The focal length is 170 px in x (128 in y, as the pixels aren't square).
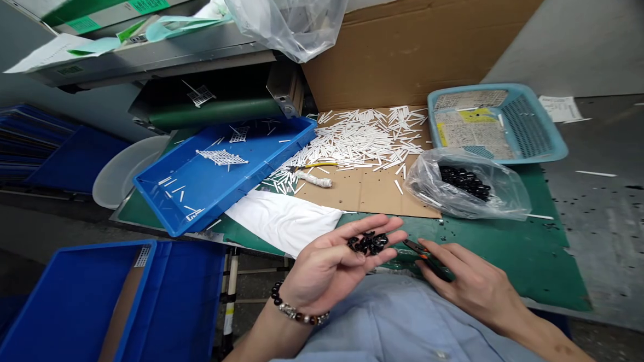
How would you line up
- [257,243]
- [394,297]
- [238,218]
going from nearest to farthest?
[394,297]
[257,243]
[238,218]

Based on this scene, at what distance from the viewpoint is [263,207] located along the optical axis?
48.7cm

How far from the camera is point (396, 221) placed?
0.689 feet

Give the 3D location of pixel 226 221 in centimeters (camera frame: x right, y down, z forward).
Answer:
(-27.8, 15.9, 49.7)

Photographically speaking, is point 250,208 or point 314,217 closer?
point 314,217

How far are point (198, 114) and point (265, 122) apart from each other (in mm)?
214

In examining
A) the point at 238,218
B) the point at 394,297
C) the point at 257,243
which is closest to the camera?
the point at 394,297

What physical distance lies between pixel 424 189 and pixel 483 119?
32.7 centimetres

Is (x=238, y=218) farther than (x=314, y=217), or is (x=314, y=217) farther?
(x=238, y=218)

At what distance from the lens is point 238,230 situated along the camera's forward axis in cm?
47.3

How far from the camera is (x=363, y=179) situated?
462mm

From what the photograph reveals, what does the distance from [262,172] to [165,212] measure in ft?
1.202

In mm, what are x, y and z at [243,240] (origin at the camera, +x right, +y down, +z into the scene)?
(-212, 211, 457)

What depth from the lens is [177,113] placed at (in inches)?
19.90

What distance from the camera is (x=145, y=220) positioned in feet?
1.913

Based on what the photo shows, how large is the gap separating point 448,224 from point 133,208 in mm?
996

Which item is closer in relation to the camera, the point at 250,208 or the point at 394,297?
the point at 394,297

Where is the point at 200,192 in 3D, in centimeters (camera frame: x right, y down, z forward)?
(-39.9, 5.1, 56.4)

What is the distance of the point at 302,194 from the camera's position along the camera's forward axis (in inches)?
18.69

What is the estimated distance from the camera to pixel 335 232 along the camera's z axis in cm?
20.9

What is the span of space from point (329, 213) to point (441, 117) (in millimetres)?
469

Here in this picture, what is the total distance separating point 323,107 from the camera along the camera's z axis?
59.6 cm

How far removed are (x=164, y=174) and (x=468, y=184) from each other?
92.7cm
